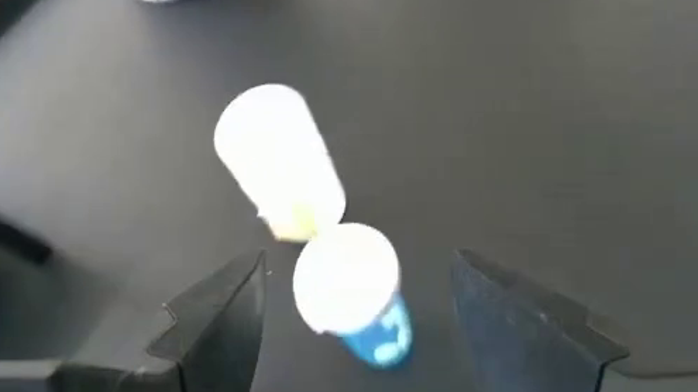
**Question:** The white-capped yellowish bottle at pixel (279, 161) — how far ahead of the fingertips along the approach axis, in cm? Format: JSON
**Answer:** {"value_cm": 4.6}

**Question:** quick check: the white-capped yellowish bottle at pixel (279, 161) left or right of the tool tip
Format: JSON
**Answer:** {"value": "left"}

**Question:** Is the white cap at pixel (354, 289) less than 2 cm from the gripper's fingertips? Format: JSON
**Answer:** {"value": true}

